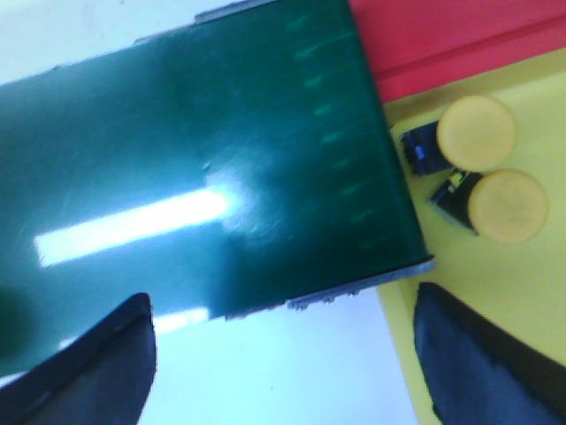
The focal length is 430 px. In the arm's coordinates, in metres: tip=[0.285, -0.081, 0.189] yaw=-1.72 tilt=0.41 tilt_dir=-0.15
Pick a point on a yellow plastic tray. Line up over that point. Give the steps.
Yellow plastic tray: at (514, 283)
Spot straight below the gripper: (289, 275)
Error right in the picture: about 0.146 m
Error up in the picture: about -0.016 m
Picture right, in the arm's axes = (cos(yaw), sin(yaw)) = (cos(-1.72), sin(-1.72)) = (-0.149, -0.989)
Picture up, in the arm's axes = (-sin(yaw), cos(yaw)) = (0.989, -0.149)
Move = error right * picture right + error up * picture up = 0.146 * (-0.149, -0.989) + (-0.016) * (0.989, -0.149) = (-0.038, -0.142) m
Target = tip + move = (0.285, -0.081) + (-0.038, -0.142) = (0.247, -0.223) m
Distance to move = sqrt((-0.038)^2 + (-0.142)^2) = 0.147 m
Lined up already (within 0.02 m)? 0.147 >= 0.02, so no
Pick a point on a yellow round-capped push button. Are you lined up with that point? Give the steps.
Yellow round-capped push button: at (476, 135)
Spot straight below the gripper: (289, 275)
Error right in the picture: about 0.092 m
Error up in the picture: about 0.066 m
Picture right, in the arm's axes = (cos(yaw), sin(yaw)) = (cos(-1.72), sin(-1.72)) = (-0.149, -0.989)
Picture up, in the arm's axes = (-sin(yaw), cos(yaw)) = (0.989, -0.149)
Move = error right * picture right + error up * picture up = 0.092 * (-0.149, -0.989) + 0.066 * (0.989, -0.149) = (0.052, -0.101) m
Target = tip + move = (0.285, -0.081) + (0.052, -0.101) = (0.337, -0.182) m
Distance to move = sqrt(0.052^2 + (-0.101)^2) = 0.114 m
Lined up (within 0.02 m)? 0.114 >= 0.02, so no
